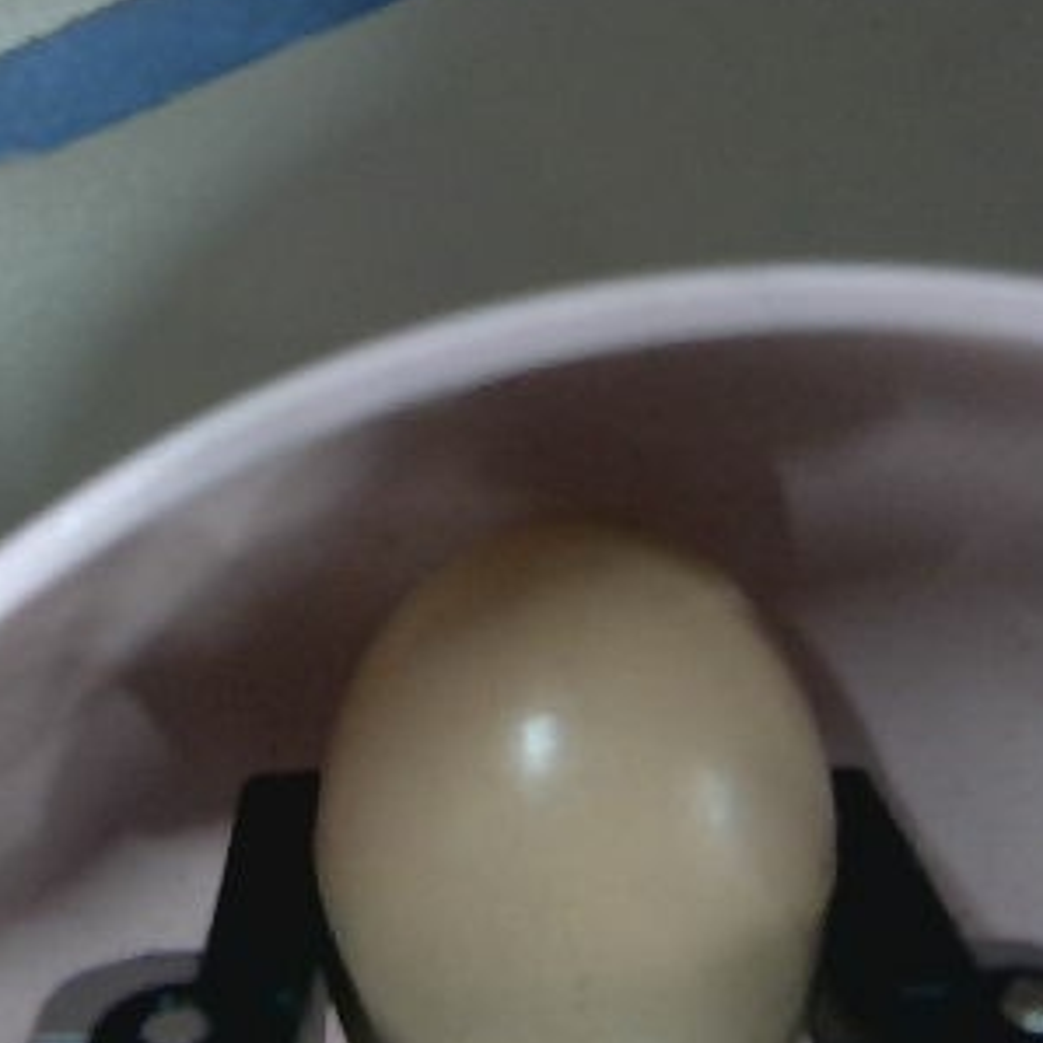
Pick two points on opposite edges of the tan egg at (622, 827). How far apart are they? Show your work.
Real size ≈ 4.2 cm
Edges: (316, 827), (834, 827)
Size in pixels = 834 − 316 = 518 px
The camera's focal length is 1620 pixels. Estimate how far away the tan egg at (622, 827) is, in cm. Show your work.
Distance = focal length × real size / size in pixels = 1620 × 4.2 / 518 = 13.1 cm
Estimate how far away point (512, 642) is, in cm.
13.3
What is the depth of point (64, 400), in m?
0.155
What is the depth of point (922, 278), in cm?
15.7
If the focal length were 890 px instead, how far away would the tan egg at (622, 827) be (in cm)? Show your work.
Distance = focal length × real size / size in pixels = 890 × 4.2 / 518 = 7.2 cm
